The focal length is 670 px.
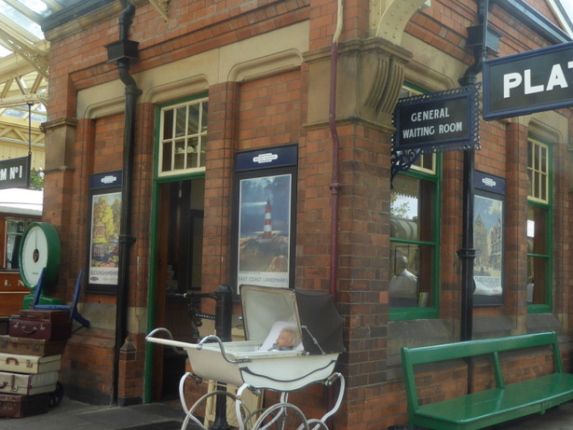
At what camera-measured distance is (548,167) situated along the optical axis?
9519mm

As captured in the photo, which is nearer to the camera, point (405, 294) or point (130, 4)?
point (405, 294)

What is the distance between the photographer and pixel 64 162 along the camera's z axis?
9226mm

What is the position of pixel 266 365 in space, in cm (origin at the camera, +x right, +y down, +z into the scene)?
(-14, 107, 475)

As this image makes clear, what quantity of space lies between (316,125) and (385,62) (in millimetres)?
810

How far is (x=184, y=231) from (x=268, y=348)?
4.41m

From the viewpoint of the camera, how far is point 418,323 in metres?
6.78

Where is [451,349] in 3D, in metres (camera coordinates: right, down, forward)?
(1.62, 1.32, 6.48)

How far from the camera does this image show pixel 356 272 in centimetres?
570

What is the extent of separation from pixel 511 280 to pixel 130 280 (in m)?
4.64

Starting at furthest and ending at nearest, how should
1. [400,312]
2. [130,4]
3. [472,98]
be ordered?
[130,4], [400,312], [472,98]

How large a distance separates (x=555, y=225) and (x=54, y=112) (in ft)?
23.8

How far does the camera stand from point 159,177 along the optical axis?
817 cm

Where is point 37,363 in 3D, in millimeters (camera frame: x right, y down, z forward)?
(-2710, 1619, 7391)

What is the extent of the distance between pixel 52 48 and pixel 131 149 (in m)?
2.70

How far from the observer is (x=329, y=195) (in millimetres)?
5848

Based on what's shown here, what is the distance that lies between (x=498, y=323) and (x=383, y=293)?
8.41ft

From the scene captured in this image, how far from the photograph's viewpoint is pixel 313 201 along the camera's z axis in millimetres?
5984

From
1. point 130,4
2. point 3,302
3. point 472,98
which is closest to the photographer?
point 472,98

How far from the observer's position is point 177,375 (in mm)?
8903

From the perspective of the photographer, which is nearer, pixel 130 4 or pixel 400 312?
pixel 400 312

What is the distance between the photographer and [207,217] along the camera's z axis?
7103 mm

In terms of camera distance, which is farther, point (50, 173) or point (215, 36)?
point (50, 173)
